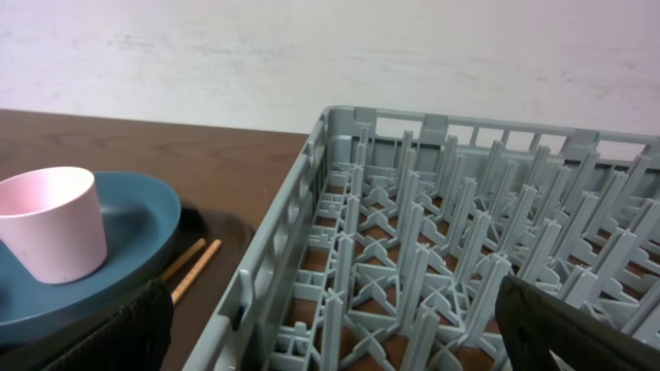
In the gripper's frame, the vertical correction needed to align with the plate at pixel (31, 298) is 13.4 cm down.
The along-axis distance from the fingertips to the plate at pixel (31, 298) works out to 14.2 cm.
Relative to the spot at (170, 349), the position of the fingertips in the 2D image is higher.
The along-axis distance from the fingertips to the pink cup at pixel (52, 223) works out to 14.6 cm.
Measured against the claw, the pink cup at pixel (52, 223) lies left.
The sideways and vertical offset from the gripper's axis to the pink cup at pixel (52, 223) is 21.3 cm left and 6.3 cm down.
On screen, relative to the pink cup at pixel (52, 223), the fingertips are lower.
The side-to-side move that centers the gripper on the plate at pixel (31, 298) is 25.2 cm left.
